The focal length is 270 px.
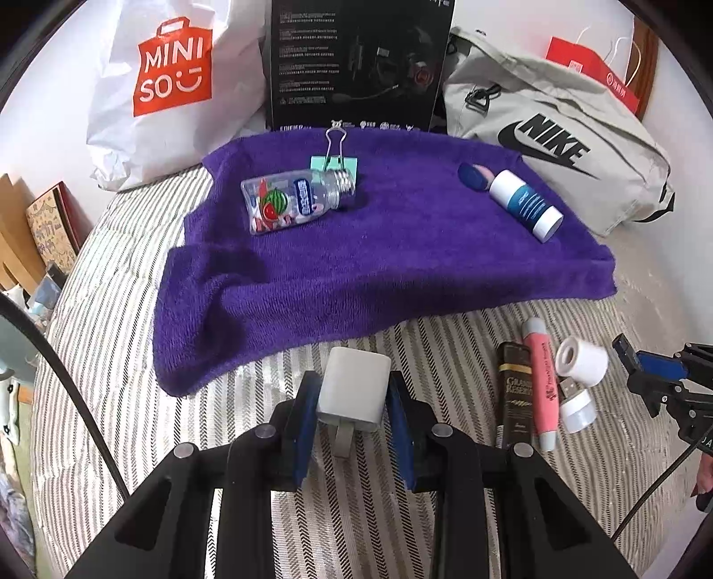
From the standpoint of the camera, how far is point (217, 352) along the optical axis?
124 mm

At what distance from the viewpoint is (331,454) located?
4.61 inches

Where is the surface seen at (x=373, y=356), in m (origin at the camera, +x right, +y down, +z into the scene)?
(0.008, 0.019, 0.109)

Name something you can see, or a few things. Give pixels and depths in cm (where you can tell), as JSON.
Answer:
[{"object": "white-capped blue tube", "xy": [526, 206], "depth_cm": 20.6}, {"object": "clear plastic candy bottle", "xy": [293, 203]}, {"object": "white cube charger", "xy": [354, 392], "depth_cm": 10.1}]

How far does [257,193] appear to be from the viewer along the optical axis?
16.6 centimetres

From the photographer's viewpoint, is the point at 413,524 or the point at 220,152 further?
the point at 220,152

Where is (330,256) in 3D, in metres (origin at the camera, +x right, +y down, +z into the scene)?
(-0.014, -0.035, 0.180)

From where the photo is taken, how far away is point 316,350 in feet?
0.480

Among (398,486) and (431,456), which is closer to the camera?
(431,456)

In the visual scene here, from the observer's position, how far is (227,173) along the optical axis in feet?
0.606

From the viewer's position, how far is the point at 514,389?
0.130 m

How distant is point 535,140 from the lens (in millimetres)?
237

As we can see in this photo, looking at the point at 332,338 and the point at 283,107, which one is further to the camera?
the point at 283,107

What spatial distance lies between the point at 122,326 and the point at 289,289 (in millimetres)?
137

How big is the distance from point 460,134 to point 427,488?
40.4 cm

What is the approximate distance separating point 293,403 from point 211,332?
0.053 m

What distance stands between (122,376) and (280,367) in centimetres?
11.1

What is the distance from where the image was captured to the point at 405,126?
30.3 centimetres
